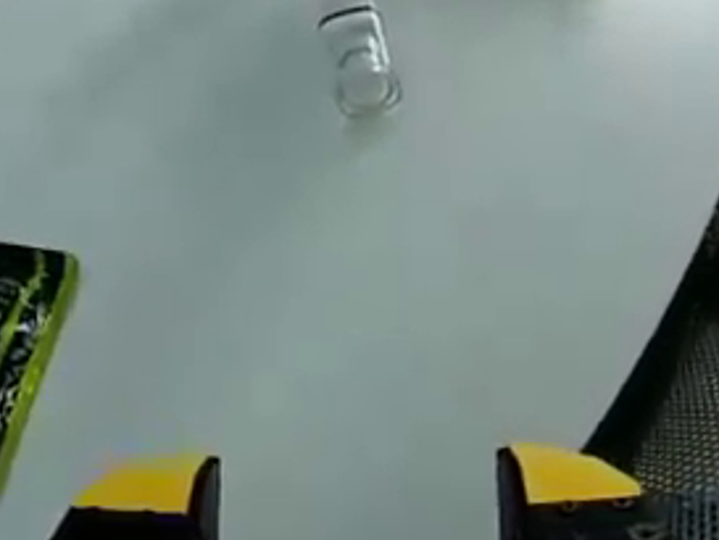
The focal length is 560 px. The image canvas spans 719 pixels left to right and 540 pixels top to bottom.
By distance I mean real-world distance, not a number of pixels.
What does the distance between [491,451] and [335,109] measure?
6.18 inches

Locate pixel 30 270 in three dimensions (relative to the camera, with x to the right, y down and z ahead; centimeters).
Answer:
(-15.2, 0.4, 22.7)

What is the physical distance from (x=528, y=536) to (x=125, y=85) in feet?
0.982

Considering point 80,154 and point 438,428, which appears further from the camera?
point 80,154

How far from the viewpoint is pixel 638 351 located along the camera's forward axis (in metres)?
0.161

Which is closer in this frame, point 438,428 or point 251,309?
point 438,428

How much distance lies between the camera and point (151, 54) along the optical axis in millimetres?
296

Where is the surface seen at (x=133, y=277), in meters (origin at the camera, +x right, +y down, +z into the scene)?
(-0.093, 0.005, 0.217)

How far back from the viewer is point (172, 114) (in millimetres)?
262

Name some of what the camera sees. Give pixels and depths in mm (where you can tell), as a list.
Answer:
- clear-capped bottle (348,27)
- bench (275,301): 198 mm

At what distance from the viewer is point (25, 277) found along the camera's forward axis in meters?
0.225

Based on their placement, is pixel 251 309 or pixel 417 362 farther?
pixel 251 309

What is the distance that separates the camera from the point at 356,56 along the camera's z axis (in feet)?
0.718

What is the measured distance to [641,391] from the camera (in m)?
0.157

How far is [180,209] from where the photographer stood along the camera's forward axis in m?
0.229

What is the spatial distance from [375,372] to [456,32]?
6.59 inches

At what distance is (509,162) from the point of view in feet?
0.675

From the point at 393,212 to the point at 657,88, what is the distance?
12.9 cm
